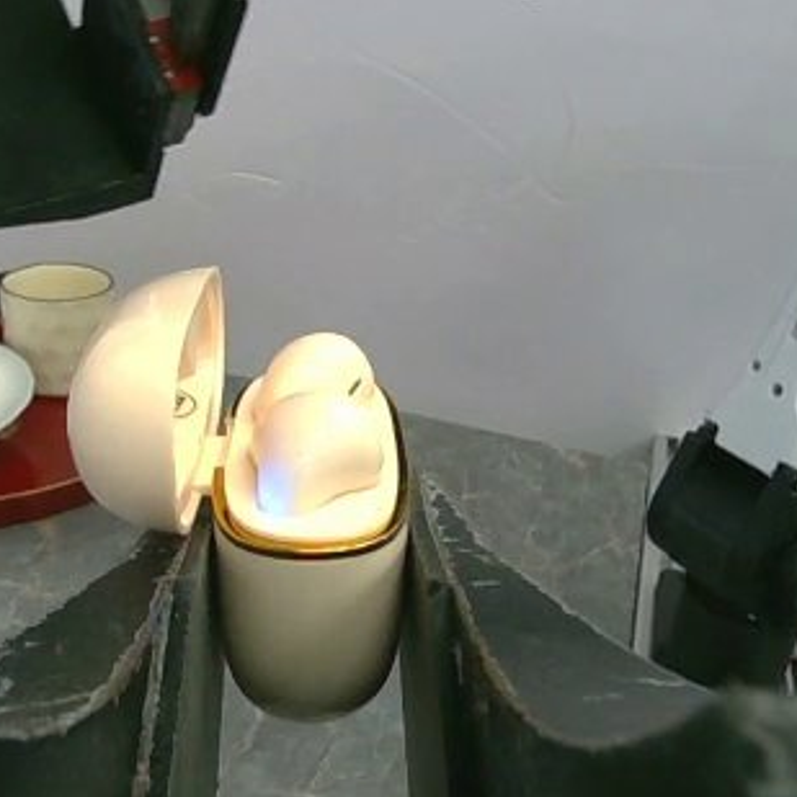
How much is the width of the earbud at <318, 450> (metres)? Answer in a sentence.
In reality, the earbud at <318, 450> is 0.014 m wide.
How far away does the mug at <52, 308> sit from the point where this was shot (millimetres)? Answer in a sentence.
The mug at <52, 308> sits 771 mm from the camera.
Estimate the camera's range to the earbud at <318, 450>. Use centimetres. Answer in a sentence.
From the viewpoint of this photo, the earbud at <318, 450> is 11.3 cm away.
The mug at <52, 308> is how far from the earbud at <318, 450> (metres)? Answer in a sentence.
Going straight from the earbud at <318, 450> to the mug at <52, 308> covers 0.693 m.
